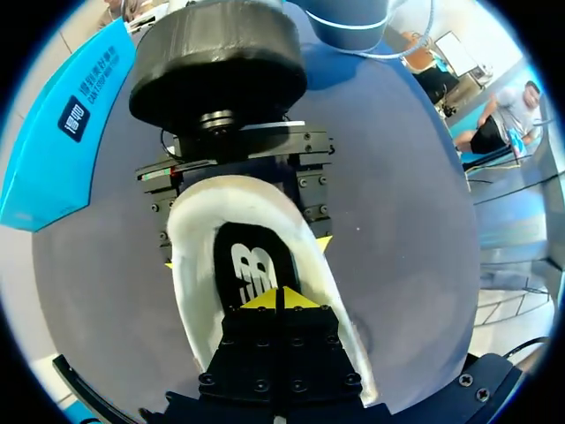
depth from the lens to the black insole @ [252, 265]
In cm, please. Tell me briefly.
The depth of the black insole @ [252, 265] is 12.7 cm.
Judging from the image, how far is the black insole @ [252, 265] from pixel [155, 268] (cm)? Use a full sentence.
Measured point to point, the black insole @ [252, 265] and pixel [155, 268] are 11.1 cm apart.
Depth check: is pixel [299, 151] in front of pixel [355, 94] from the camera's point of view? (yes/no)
Yes
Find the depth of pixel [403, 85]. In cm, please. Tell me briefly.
The image puts pixel [403, 85] at a depth of 24.9 cm.
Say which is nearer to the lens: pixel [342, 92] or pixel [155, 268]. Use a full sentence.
Between pixel [155, 268] and pixel [342, 92], the nearer to the camera turns out to be pixel [155, 268].
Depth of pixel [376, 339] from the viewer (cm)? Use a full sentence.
The estimated depth of pixel [376, 339] from the camera is 16.4 cm.
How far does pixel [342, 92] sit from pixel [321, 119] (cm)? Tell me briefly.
The distance from pixel [321, 119] to pixel [342, 92] is 7.6 cm.
